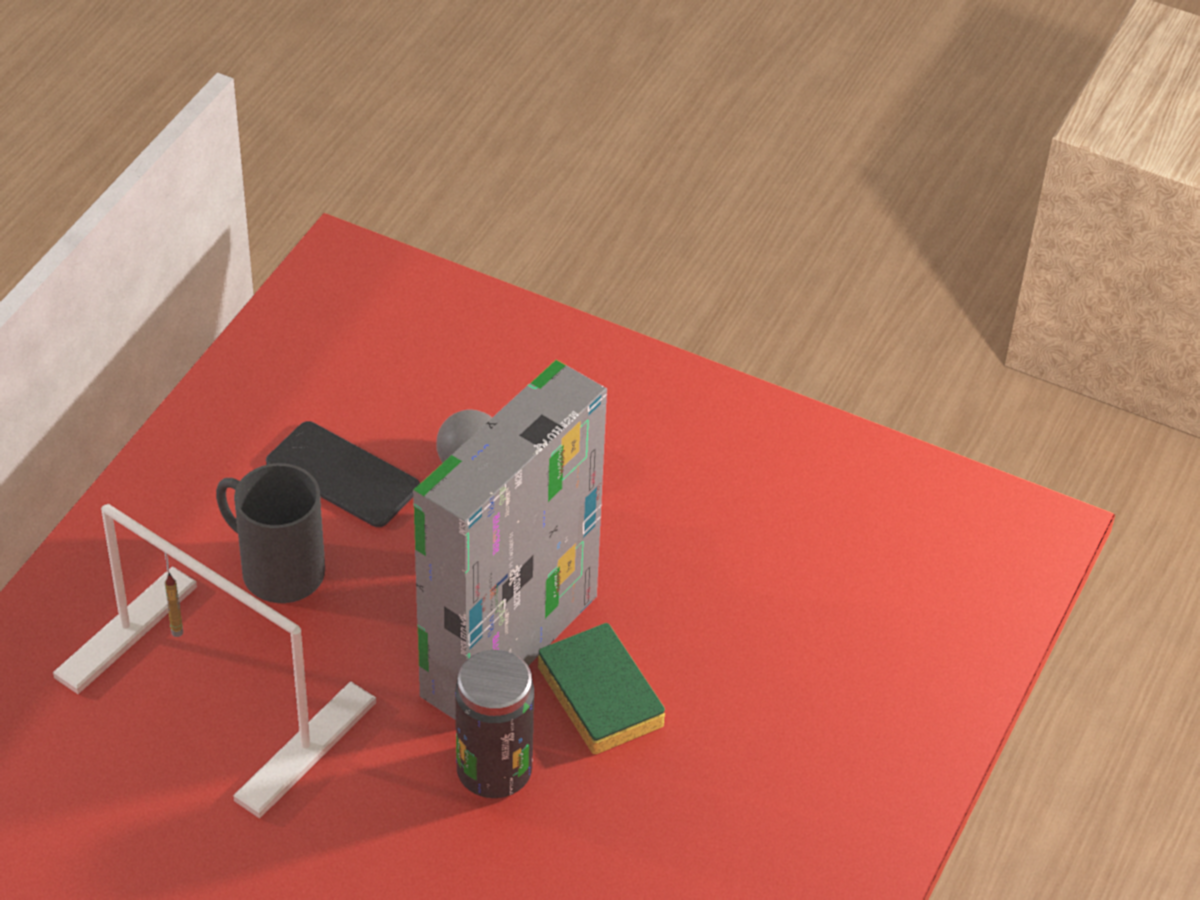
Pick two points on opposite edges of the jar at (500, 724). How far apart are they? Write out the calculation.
Actual size ~ 6.6 cm
Edge pixels: (456, 724), (532, 724)
Size in pixels = 532 - 456 = 76 px
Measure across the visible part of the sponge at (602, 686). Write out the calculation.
Actual size ~ 7.9 cm
Edge pixels: (565, 710), (636, 665)
Size in pixels = sqrt((636 - 565)**2 + (710 - 665)**2) = 84 px
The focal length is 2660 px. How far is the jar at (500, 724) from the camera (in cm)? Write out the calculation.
Distance = focal length * actual size / size in pixels = 2660 * 6.6 / 76 = 231.0 cm
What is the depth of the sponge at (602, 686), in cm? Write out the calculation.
Distance = focal length * actual size / size in pixels = 2660 * 7.9 / 84 = 250.2 cm
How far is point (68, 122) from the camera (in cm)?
410.7
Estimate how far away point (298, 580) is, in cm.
249.6
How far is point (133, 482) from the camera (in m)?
2.610
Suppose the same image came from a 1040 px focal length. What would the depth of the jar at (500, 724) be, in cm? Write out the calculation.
Distance = focal length * actual size / size in pixels = 1040 * 6.6 / 76 = 90.3 cm
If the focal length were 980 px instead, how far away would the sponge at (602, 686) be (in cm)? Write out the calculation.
Distance = focal length * actual size / size in pixels = 980 * 7.9 / 84 = 92.2 cm
